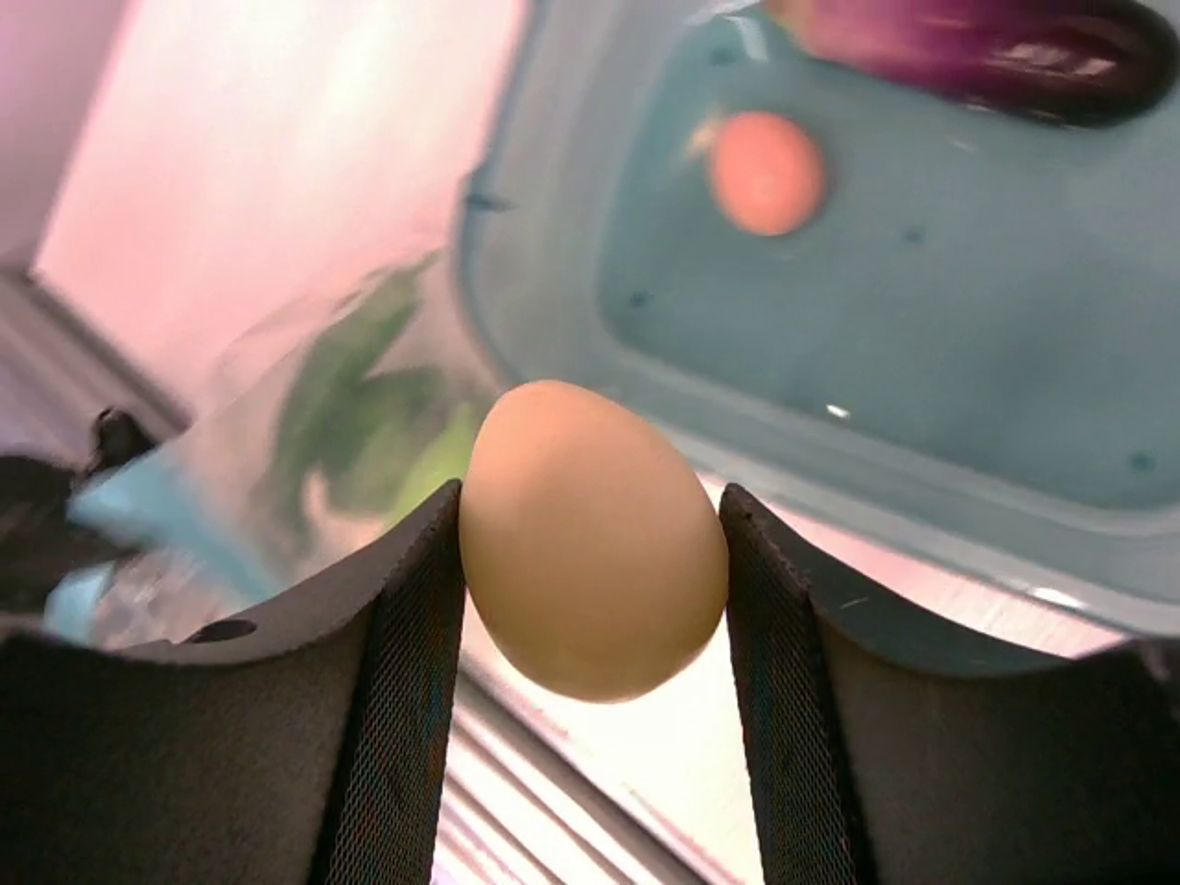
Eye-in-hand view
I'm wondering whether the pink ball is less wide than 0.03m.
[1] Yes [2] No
2
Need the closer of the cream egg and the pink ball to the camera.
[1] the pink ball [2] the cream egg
2
